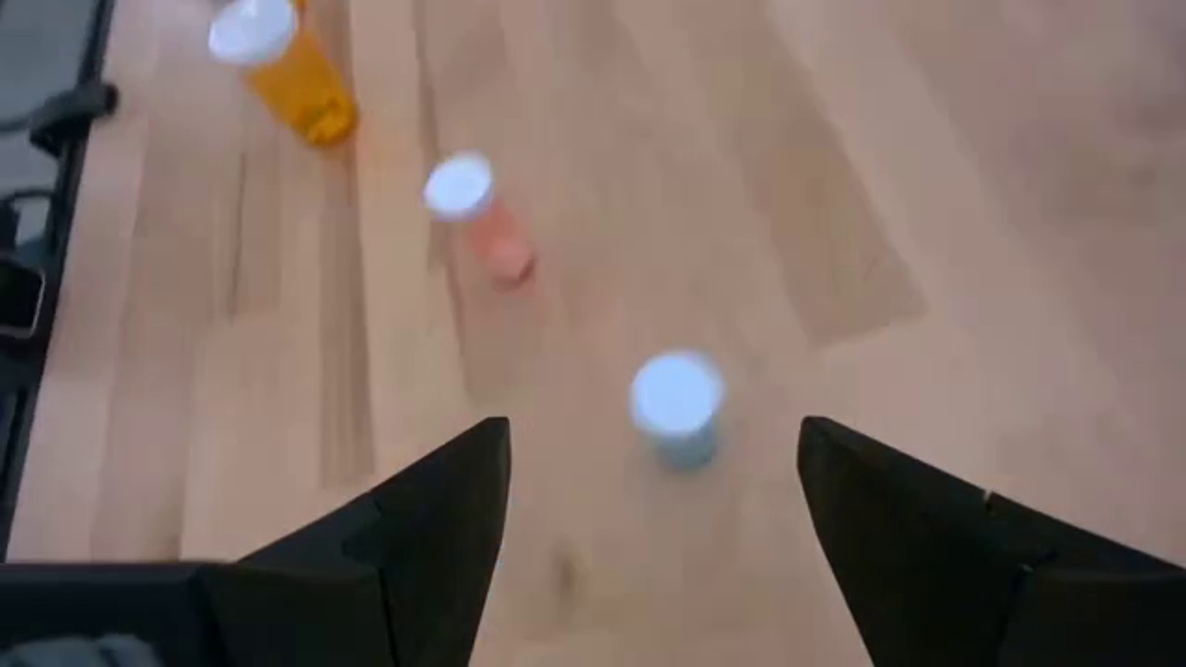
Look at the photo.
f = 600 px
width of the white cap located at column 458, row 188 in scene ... 28 millimeters
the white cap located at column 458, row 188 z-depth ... 226 millimeters
